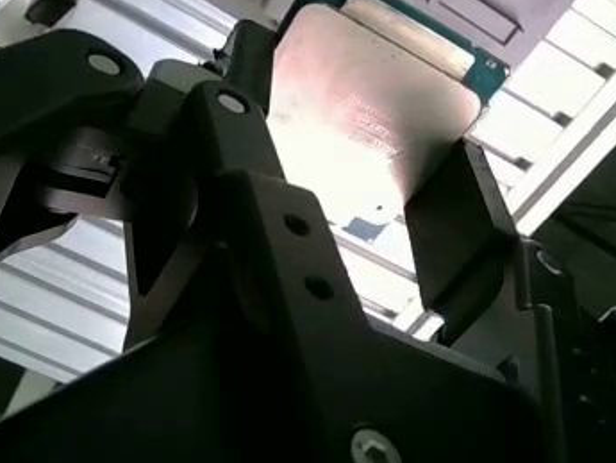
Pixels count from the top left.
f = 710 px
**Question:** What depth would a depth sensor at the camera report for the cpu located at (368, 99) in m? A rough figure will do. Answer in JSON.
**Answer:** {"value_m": 0.14}

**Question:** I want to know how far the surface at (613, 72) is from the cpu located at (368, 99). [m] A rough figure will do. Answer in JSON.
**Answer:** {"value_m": 0.34}

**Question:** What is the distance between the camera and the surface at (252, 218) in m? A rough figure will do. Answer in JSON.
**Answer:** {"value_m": 0.09}

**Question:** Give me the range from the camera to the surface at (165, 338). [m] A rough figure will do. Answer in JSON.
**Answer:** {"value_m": 0.08}

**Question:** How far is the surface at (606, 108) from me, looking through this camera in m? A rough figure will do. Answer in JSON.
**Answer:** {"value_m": 0.44}

